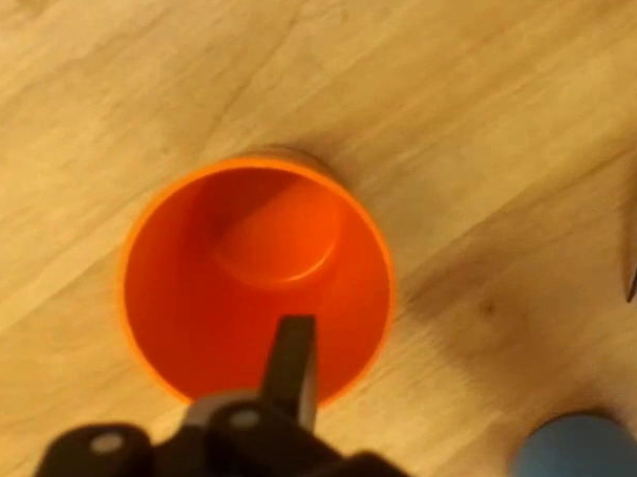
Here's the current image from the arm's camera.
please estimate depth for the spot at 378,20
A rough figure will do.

275 mm

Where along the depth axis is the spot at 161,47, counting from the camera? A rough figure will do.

278 mm

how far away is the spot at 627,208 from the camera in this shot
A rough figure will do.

294 mm

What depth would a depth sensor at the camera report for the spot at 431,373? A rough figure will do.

315 mm

